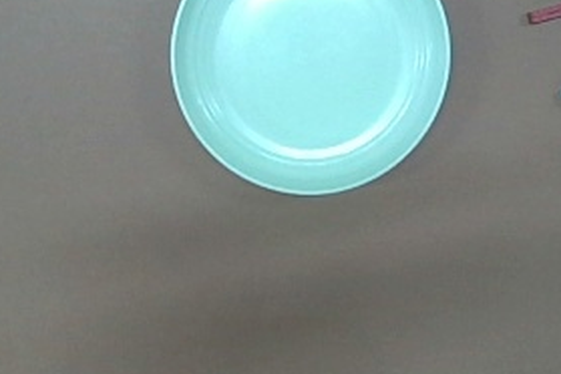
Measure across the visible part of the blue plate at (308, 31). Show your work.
Real span ~ 19.6 cm
Edges: (171, 54), (449, 54)
Span in pixels = 449 - 171 = 278 px
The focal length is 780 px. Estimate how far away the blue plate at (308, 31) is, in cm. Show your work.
Distance = focal length * real span / span in pixels = 780 * 19.6 / 278 = 55.0 cm
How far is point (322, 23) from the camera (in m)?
0.567
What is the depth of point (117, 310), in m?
0.607
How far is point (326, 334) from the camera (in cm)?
61.0
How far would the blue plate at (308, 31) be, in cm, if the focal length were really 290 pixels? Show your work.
Distance = focal length * real span / span in pixels = 290 * 19.6 / 278 = 20.4 cm
